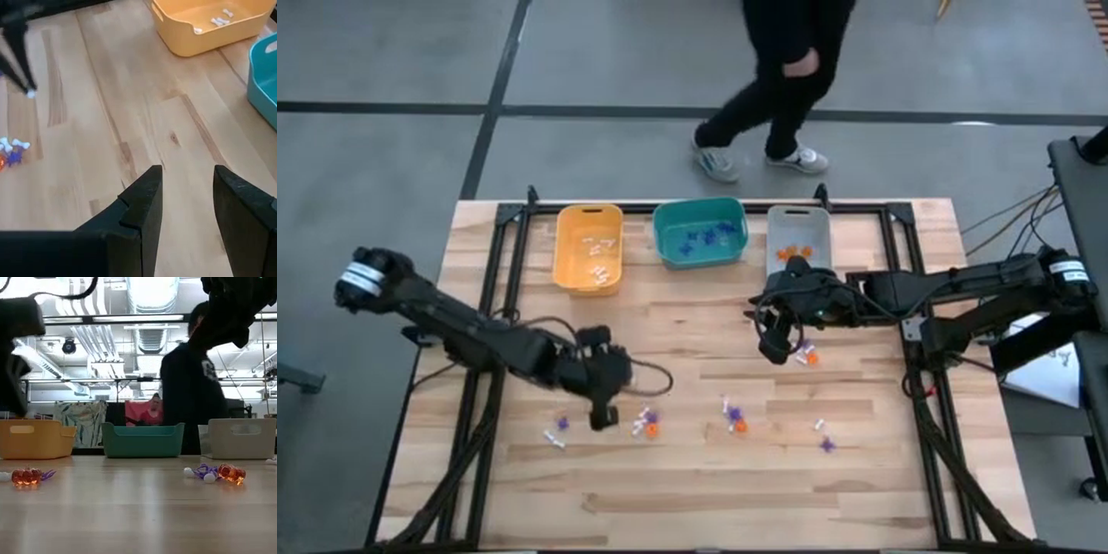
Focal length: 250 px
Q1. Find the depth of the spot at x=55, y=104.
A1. 39.5 cm.

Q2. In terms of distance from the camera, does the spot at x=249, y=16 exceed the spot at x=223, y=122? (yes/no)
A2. Yes.

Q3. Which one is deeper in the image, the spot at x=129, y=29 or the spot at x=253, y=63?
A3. The spot at x=129, y=29.

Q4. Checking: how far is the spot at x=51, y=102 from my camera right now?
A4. 39.8 cm.

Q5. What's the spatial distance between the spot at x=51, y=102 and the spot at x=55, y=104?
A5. 0.8 cm.

